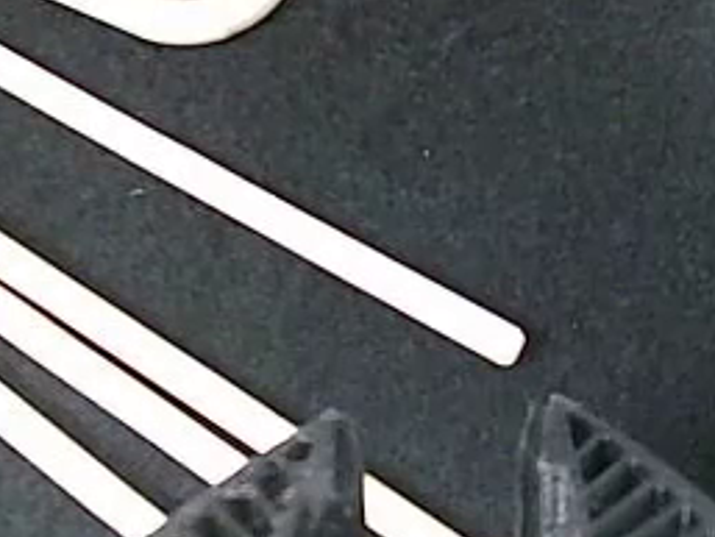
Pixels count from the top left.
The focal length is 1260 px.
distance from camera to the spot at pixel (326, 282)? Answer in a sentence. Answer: The depth is 19.3 cm.
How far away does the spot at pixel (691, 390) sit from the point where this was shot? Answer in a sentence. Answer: Its depth is about 17.9 cm.
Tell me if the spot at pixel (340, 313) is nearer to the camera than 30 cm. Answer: yes
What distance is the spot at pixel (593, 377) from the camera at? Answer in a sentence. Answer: The depth is 18.2 cm.
